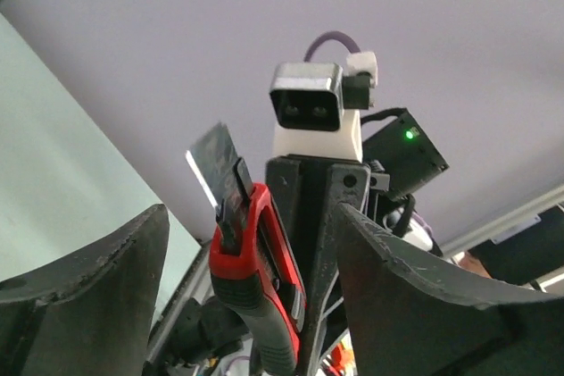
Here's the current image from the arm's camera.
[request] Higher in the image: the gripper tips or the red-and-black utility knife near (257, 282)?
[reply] the gripper tips
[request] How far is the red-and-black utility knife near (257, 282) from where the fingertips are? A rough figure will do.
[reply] 5 centimetres
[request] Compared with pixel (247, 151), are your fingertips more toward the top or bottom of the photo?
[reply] bottom
